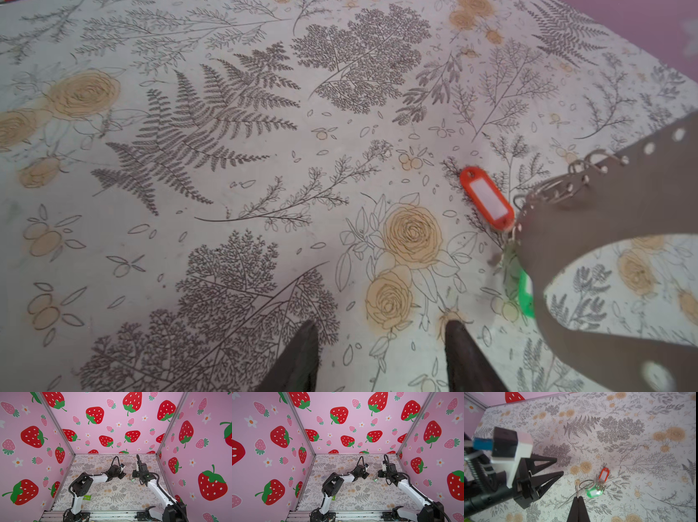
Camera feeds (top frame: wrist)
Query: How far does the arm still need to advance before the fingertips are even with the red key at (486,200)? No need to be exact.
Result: Roughly 4 inches.
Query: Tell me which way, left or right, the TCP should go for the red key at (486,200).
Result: Right.
